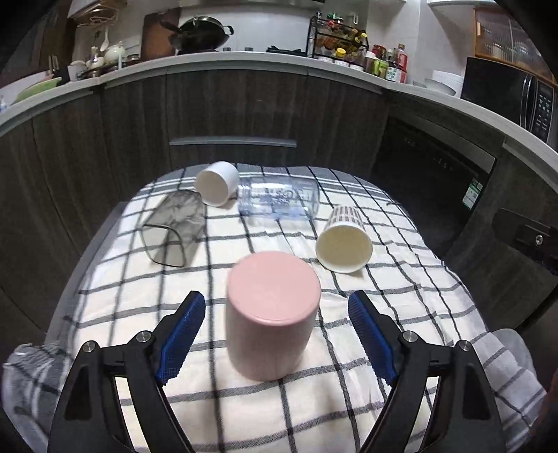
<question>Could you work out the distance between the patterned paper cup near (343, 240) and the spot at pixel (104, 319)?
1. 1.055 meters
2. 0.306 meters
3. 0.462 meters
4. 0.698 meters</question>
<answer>2</answer>
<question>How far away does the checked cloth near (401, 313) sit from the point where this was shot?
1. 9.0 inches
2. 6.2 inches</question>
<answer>1</answer>
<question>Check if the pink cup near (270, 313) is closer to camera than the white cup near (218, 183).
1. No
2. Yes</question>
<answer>2</answer>
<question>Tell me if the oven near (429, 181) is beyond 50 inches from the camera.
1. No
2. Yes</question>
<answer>1</answer>
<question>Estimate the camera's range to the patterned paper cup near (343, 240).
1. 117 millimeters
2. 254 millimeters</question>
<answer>2</answer>
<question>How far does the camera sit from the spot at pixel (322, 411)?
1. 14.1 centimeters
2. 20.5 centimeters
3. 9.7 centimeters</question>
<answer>1</answer>
